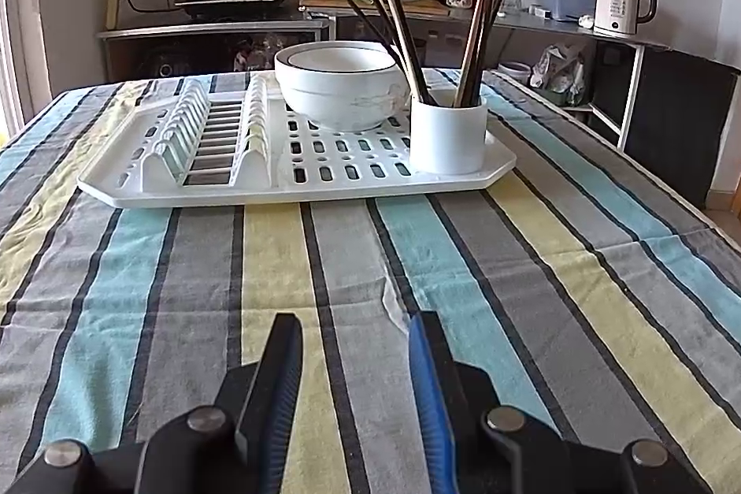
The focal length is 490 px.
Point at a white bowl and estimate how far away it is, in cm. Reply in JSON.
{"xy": [344, 84], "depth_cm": 44.7}
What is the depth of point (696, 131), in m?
1.668
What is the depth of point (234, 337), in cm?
25.1
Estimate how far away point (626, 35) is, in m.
1.286
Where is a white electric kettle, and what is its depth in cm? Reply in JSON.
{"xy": [620, 16], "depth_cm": 126.5}
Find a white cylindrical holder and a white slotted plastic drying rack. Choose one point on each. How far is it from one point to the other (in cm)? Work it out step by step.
White cylindrical holder: at (449, 138), depth ≈ 39.4 cm
White slotted plastic drying rack: at (195, 148), depth ≈ 45.9 cm
Offset across the image ≈ 23.4 cm
Depth offset = 45.9 − 39.4 = 6.5 cm
Straight-line distance = √(offset across the image² + depth offset²) = √(23.4² + 6.5²) = 24.3 cm
